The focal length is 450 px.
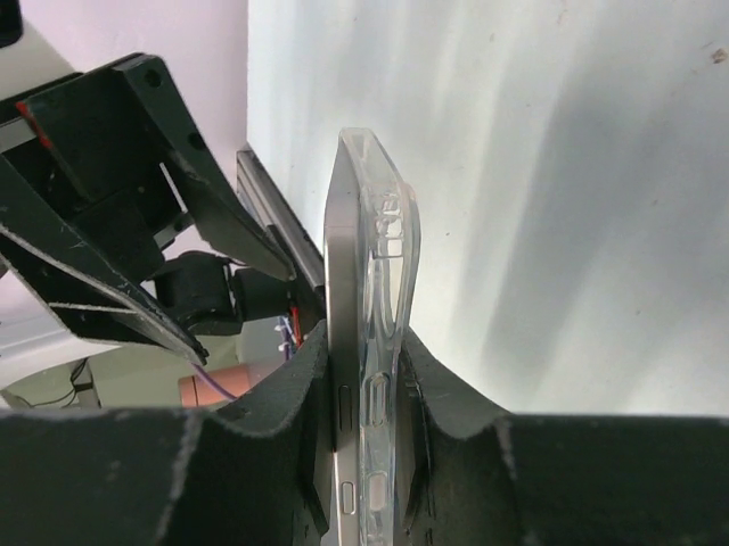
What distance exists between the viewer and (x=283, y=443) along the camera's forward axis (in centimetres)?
4.2

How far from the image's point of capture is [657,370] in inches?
6.37

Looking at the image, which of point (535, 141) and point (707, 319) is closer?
point (707, 319)

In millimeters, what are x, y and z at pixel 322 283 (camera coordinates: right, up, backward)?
(-49, -8, -472)

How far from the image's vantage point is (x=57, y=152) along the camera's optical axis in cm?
19.7

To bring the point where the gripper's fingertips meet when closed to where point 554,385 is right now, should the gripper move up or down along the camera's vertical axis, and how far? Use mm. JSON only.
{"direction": "down", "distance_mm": 34}

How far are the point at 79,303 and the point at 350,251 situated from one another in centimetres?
16.2

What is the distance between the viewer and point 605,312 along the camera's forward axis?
178 mm

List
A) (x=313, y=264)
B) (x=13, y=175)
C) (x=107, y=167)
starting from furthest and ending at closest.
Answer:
(x=313, y=264)
(x=107, y=167)
(x=13, y=175)

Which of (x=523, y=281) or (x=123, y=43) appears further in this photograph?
(x=123, y=43)

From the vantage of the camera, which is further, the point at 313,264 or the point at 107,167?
the point at 313,264

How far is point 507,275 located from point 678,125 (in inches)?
3.90

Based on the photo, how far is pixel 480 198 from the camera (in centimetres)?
23.5

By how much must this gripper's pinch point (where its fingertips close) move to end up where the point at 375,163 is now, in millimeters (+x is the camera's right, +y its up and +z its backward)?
(3, 52, 12)

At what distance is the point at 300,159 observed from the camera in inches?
18.79

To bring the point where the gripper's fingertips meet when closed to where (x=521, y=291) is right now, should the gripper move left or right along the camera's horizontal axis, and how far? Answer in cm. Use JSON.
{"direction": "right", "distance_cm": 7.5}

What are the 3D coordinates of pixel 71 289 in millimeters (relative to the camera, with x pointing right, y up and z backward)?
(-138, -6, -204)

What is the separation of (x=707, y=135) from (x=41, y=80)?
10.39 inches

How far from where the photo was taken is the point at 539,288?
207 mm

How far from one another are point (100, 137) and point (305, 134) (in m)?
0.26

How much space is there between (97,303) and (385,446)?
0.505 ft

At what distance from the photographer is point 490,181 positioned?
0.23m

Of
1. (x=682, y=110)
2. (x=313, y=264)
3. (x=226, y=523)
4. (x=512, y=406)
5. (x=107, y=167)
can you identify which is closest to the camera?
(x=226, y=523)

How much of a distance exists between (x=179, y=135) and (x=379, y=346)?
0.16m

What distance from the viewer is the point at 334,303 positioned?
0.11 metres

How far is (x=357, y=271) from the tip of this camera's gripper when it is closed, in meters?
0.04

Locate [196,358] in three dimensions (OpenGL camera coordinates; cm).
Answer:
(-7.6, -3.6, -19.5)
